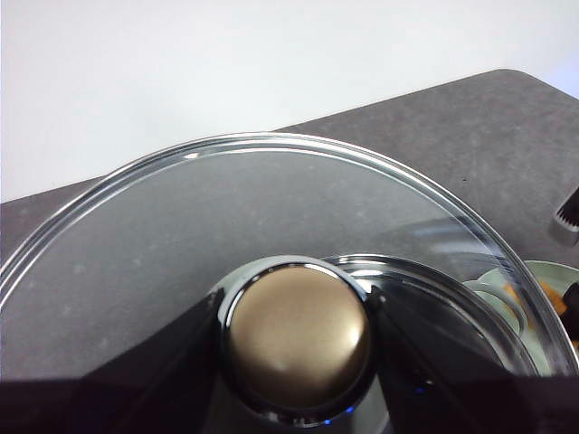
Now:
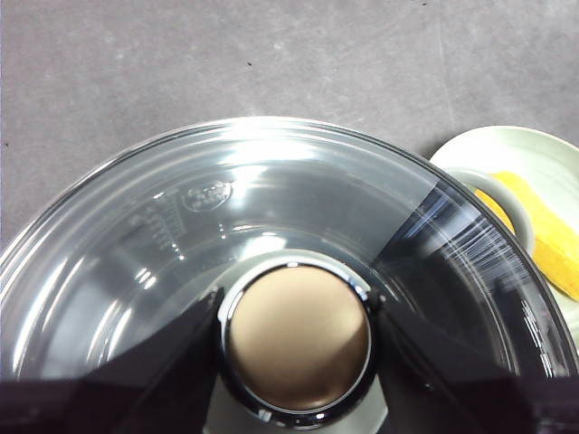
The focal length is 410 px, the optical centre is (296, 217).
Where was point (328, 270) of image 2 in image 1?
moved
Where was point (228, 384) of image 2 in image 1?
on the gripper
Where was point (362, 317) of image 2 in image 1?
moved
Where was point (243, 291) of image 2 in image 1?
moved
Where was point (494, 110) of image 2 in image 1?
[521, 252]
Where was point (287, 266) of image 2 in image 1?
moved
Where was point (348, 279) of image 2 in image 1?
moved
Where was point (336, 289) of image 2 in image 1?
moved
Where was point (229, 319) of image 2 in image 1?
moved
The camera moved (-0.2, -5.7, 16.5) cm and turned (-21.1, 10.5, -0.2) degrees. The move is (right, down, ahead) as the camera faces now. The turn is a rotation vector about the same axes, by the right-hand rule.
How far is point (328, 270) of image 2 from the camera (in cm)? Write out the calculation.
Same point in image 1: it moved, so can't triangulate
Depth by eye: about 11.3 cm
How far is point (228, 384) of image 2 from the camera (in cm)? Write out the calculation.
Same point in image 1: it moves with the camera, so can't triangulate
Depth by eye: about 10.4 cm
